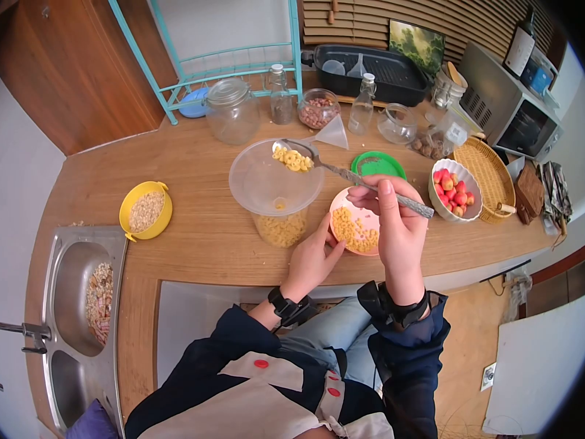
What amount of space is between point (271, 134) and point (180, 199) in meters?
0.281

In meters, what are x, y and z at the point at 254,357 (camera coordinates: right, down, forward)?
(-0.051, 0.201, 0.279)

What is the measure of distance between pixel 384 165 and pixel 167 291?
0.637 m

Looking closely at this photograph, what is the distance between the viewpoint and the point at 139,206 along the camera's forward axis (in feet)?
1.381

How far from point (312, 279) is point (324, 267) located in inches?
1.12

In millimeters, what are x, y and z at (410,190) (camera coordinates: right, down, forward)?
(115, -27, 195)

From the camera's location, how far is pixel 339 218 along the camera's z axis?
1.411ft

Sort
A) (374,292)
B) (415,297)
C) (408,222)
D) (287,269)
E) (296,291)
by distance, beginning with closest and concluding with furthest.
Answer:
1. (408,222)
2. (415,297)
3. (374,292)
4. (296,291)
5. (287,269)

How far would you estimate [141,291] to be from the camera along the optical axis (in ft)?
1.228

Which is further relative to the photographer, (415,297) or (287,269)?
(287,269)

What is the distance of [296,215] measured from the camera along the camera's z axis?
0.409m

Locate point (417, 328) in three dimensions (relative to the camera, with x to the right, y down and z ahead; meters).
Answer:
(0.167, 0.140, 0.235)

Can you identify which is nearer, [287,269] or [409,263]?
[409,263]

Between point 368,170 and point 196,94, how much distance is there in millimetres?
508

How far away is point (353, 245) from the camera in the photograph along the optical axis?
40.7cm

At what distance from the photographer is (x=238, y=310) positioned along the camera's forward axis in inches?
14.76

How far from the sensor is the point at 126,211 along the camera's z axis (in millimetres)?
398

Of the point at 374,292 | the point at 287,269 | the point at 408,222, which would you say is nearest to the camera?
the point at 408,222

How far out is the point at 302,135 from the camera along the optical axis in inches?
21.23

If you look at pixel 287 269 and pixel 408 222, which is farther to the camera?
pixel 287 269

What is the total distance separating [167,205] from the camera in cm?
41.0

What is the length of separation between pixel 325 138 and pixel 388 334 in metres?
0.434

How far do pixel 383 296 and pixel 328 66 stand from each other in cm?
54.4
